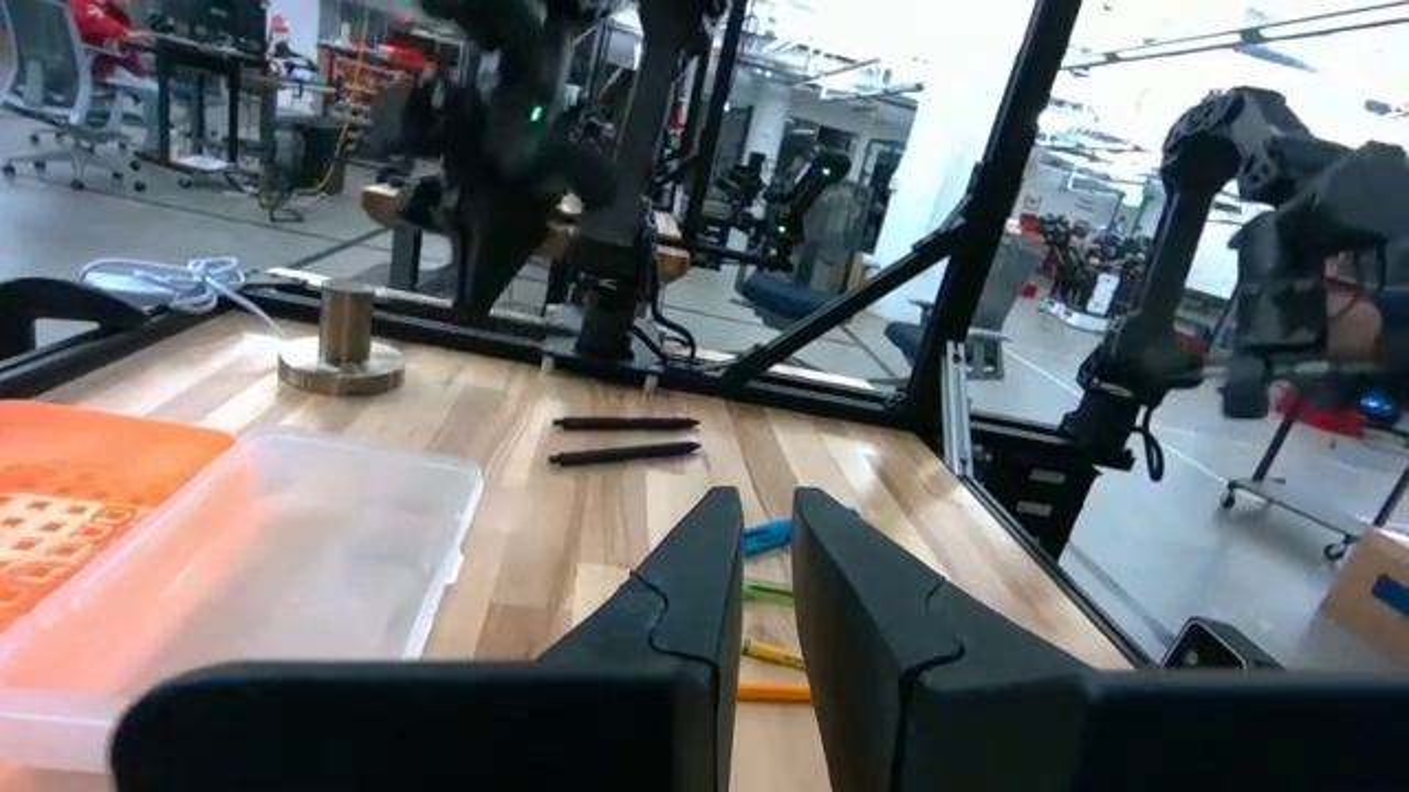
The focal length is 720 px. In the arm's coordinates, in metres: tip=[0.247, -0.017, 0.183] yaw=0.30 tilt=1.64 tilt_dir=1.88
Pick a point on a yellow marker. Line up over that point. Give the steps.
Yellow marker: pixel (765, 652)
Spot straight below the gripper: below the image
Error right in the image ≈ 0.057 m
Error up in the image ≈ 0.235 m
Image right, in the arm's axes = (cos(yaw), sin(yaw)) = (cos(0.30), sin(0.30)) = (0.955, 0.296)
Image up, in the arm's axes = (-sin(yaw), cos(yaw)) = (-0.296, 0.955)
Move = error right * image right + error up * image up = 0.057 * (0.955, 0.296) + 0.235 * (-0.296, 0.955) = (-0.015, 0.241) m
New position = tip + move = (0.247, -0.017) + (-0.015, 0.241) = (0.232, 0.224) m
Distance to move = sqrt((-0.015)^2 + 0.241^2) = 0.241 m
Lined up already (within 0.02 m)? 0.241 >= 0.02, so no
